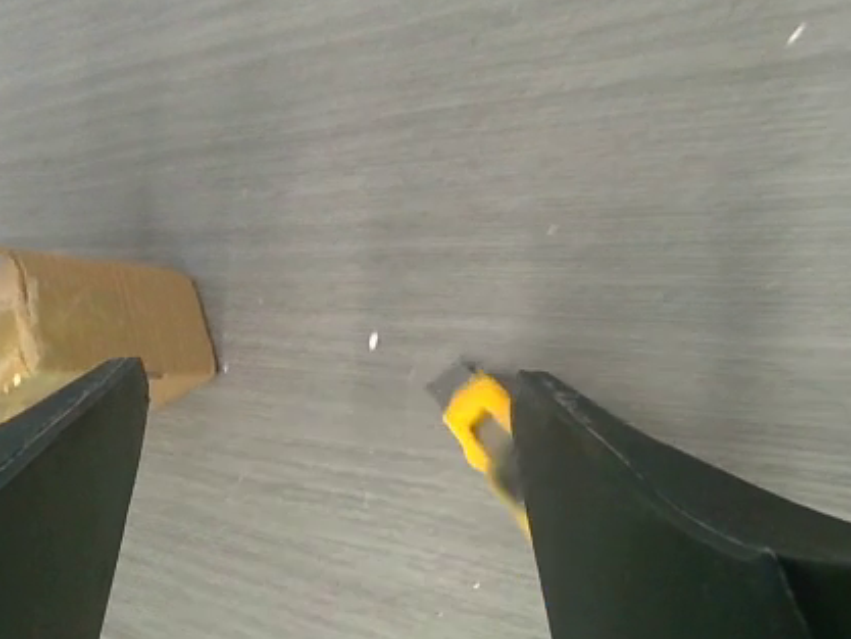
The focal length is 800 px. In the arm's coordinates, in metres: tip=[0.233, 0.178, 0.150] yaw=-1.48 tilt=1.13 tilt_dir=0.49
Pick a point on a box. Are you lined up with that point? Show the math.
Box: at (43, 317)
Spot straight below the gripper: (605, 386)
Error right in the image ≈ -0.174 m
Error up in the image ≈ 0.024 m
Image right, in the arm's axes = (cos(yaw), sin(yaw)) = (cos(-1.48), sin(-1.48)) = (0.091, -0.996)
Image up, in the arm's axes = (-sin(yaw), cos(yaw)) = (0.996, 0.091)
Move = error right × image right + error up × image up = -0.174 × (0.091, -0.996) + 0.024 × (0.996, 0.091) = (0.008, 0.175) m
New position = tip + move = (0.233, 0.178) + (0.008, 0.175) = (0.241, 0.353) m
Length of the move = √(0.008² + 0.175²) = 0.175 m
Lined up (within 0.02 m)? 0.175 ≥ 0.02, so no
